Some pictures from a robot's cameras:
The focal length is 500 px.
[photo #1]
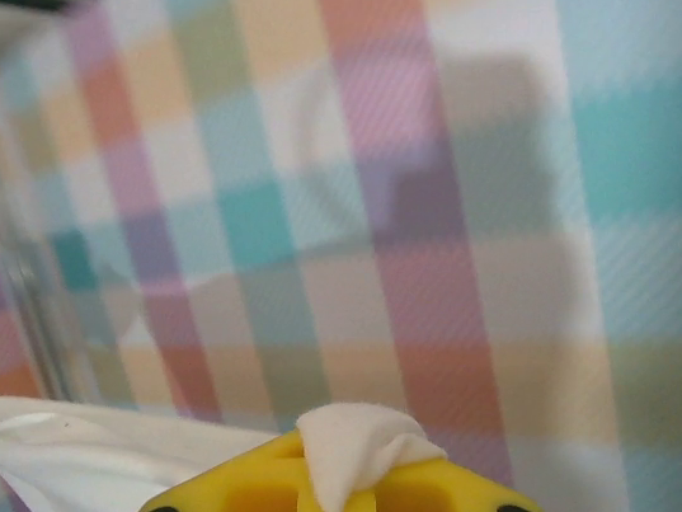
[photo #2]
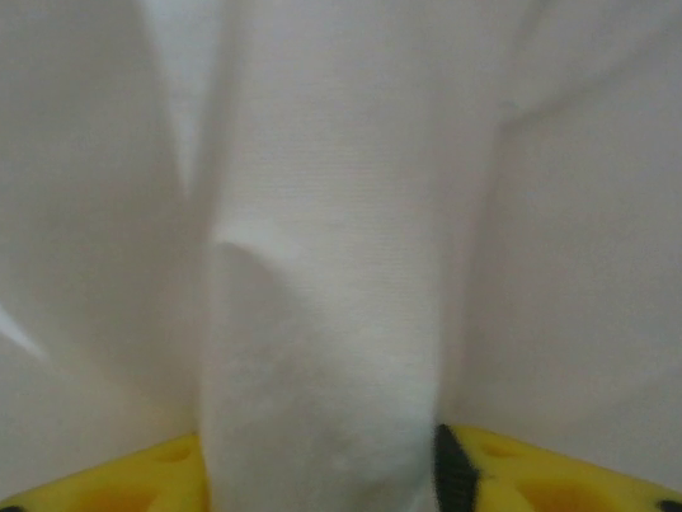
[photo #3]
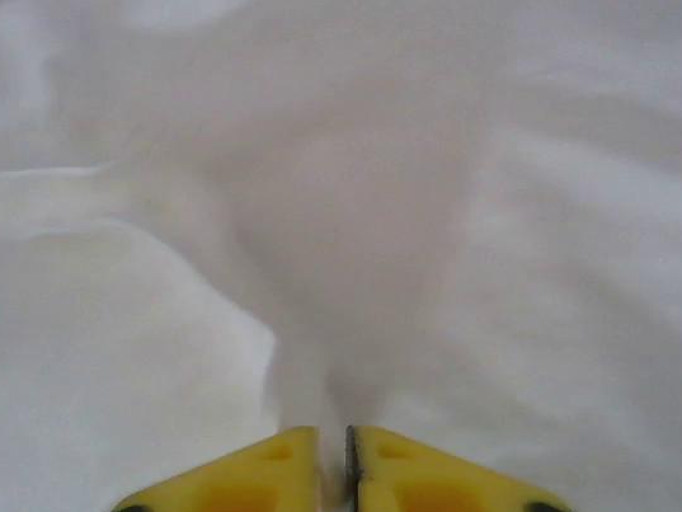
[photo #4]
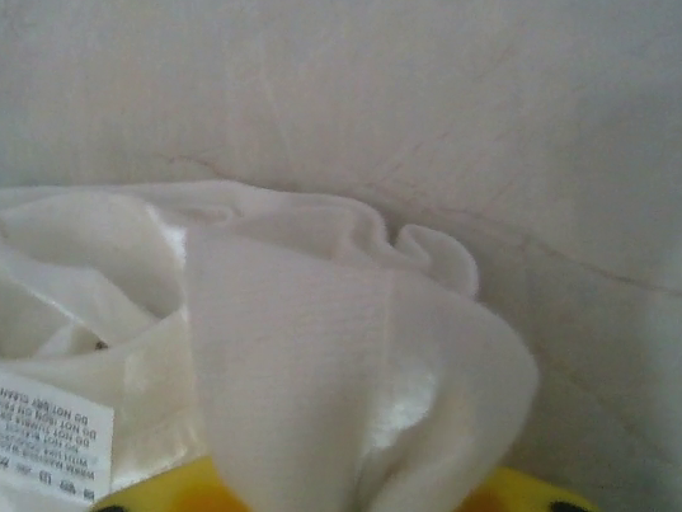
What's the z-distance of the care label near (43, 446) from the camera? 0.094 m
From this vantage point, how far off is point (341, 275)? 0.064 m
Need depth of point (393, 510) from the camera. 0.061 m
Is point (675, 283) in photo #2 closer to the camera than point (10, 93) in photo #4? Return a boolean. true
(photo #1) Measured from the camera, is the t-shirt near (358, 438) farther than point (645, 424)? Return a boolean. false
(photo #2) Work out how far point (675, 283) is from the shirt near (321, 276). 0.076 m
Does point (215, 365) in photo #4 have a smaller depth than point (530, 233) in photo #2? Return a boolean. true
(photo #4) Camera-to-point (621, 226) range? 0.073 m
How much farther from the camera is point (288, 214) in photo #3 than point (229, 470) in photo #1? 0.094 m
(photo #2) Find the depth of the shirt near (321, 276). 0.080 m
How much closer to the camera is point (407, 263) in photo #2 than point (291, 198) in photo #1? 0.397 m
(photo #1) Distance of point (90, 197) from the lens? 0.640 m
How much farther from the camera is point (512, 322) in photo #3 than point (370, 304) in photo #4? 0.083 m
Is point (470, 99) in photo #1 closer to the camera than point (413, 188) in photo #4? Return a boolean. false
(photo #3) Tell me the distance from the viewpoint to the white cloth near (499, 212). 0.154 m
